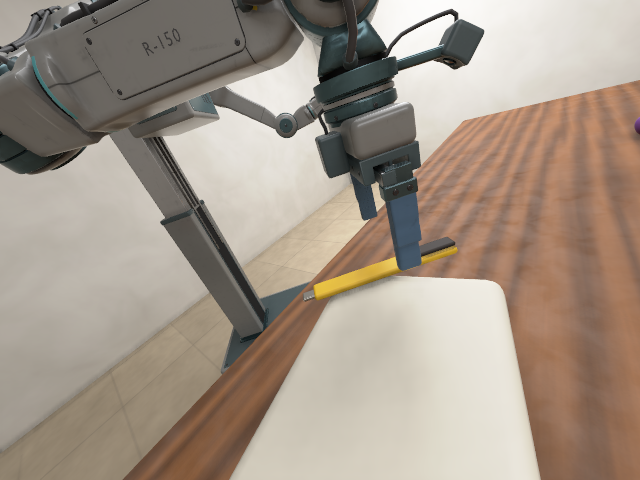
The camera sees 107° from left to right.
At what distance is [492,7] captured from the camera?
1939 mm

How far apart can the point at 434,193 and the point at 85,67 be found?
684mm

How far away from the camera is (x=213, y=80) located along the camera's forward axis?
7.58 inches

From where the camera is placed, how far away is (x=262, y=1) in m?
0.151

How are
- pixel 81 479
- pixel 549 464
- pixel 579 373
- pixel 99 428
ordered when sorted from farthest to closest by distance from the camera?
pixel 99 428, pixel 81 479, pixel 579 373, pixel 549 464

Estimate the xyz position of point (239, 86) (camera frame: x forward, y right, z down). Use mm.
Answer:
(2271, -776, -1480)

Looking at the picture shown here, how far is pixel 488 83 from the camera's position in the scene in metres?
2.195

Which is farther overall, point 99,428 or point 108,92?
point 99,428

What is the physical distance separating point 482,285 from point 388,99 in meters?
0.192

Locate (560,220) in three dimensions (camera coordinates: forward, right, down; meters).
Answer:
(0.403, 0.411, -0.033)

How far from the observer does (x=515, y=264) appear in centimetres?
35.3

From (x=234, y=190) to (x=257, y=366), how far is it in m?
2.205

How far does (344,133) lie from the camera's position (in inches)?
7.41

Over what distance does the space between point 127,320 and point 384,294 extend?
2186mm

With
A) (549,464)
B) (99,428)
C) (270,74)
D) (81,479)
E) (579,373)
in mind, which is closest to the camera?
(549,464)

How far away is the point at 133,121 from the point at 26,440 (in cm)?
230.3

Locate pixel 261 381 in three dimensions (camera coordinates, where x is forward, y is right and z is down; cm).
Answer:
(32.0, -8.0, 19.3)

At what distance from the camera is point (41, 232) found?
4.640 ft

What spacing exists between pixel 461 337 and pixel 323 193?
10.437 feet

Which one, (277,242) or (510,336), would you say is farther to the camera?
(277,242)

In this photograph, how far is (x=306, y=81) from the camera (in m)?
2.907

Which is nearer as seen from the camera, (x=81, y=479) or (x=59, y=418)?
(x=81, y=479)

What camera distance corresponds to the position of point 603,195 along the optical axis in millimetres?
422
